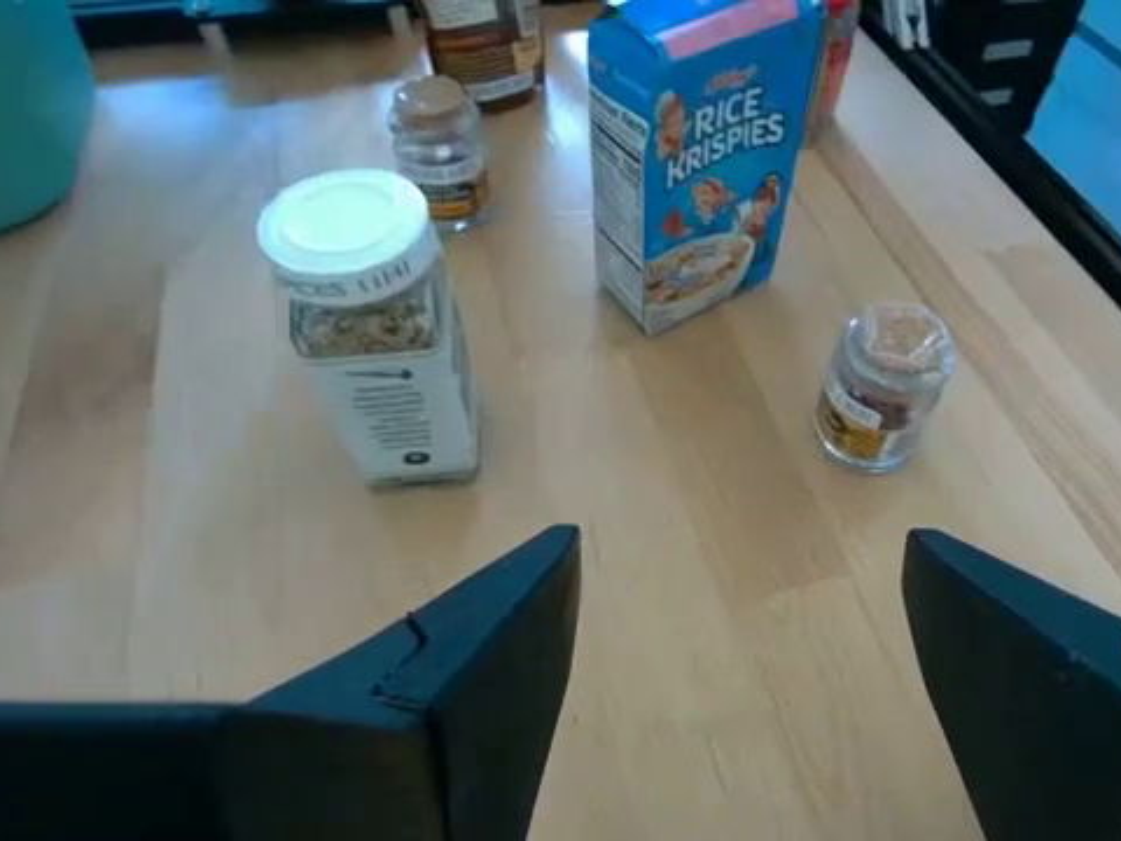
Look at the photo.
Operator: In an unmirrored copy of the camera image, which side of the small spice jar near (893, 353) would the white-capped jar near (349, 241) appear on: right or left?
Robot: left
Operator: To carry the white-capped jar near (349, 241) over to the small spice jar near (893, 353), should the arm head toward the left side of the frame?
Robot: no
